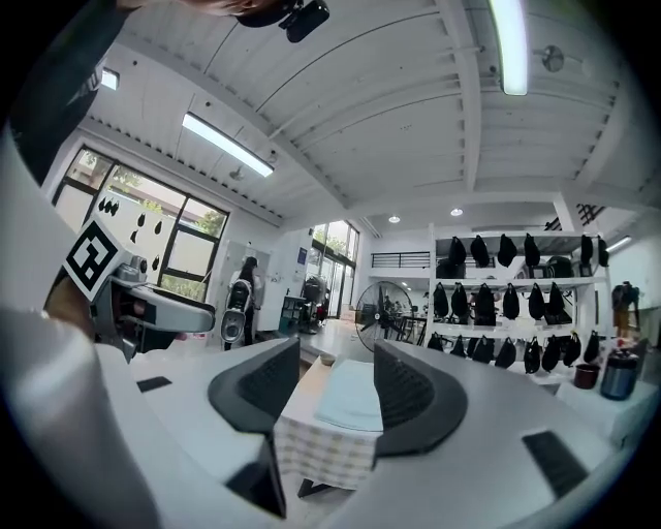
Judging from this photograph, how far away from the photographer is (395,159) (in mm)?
1709

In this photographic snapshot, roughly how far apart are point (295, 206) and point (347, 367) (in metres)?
3.096

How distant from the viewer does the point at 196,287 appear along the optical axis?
2.466 meters

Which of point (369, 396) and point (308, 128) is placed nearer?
point (369, 396)

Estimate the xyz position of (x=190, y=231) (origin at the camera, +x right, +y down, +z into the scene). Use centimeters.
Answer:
(-283.5, -59.2, 239.6)

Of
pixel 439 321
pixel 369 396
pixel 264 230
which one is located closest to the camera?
pixel 369 396

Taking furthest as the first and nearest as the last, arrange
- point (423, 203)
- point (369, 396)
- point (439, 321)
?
point (423, 203) → point (439, 321) → point (369, 396)

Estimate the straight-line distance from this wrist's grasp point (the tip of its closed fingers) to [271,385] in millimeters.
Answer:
49

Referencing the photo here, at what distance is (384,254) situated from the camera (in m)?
7.228

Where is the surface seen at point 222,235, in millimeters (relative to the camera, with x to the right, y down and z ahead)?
(-2326, -561, 2811)

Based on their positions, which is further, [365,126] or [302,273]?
[302,273]

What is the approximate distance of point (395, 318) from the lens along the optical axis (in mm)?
1579

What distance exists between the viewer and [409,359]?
0.242ft

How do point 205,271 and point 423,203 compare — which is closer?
point 423,203

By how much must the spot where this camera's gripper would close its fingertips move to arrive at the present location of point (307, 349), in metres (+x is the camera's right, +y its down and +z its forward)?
(-0.475, 1.511, 2.428)

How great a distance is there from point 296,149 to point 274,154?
14.38 inches

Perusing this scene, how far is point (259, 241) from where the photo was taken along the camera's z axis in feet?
11.063

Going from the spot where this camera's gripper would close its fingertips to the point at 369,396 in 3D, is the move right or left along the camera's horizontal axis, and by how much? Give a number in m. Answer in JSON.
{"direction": "right", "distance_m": 0.169}

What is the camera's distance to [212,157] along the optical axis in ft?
5.992

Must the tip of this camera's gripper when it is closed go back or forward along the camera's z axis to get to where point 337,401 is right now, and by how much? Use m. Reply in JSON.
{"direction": "forward", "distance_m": 0.420}

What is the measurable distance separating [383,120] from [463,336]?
214.4cm

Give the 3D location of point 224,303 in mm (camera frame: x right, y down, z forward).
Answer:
(-1954, 736, 2391)

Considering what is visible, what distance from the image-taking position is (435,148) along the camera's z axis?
4.547 feet

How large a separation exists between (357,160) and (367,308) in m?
1.917

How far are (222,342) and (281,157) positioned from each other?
10.484 ft

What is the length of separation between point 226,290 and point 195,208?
6.069 ft

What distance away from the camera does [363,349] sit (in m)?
2.690
